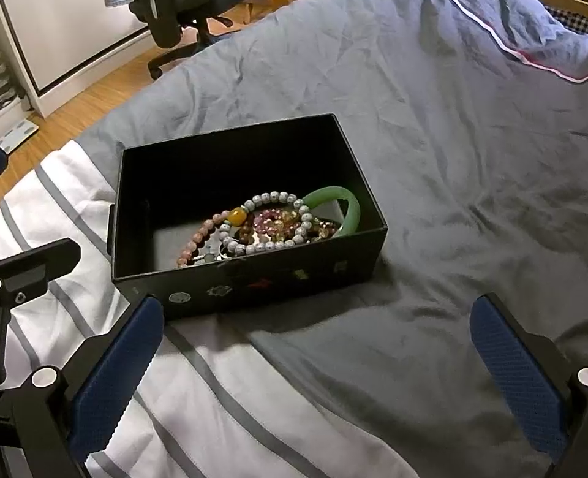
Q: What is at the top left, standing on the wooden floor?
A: It is the base of a swivel chair.
Q: Report the depth value at point (x=61, y=227). Reply in plain English.
A: The camera is separated from point (x=61, y=227) by 0.27 m.
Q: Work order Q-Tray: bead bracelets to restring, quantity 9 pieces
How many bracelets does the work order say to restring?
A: 9 pieces
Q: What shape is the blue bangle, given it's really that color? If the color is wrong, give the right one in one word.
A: Green
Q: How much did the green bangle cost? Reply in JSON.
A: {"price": null, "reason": "can't tell from the photo"}
Q: Camera-to-open black box seen at (x=172, y=178) range? Reply in plain English.
A: By my estimate, the open black box seen at (x=172, y=178) is 0.30 m from the camera.
Q: What's the distance to point (x=212, y=141) from the camera position? Reply in plain English.
A: The distance between the lens and point (x=212, y=141) is 0.28 m.
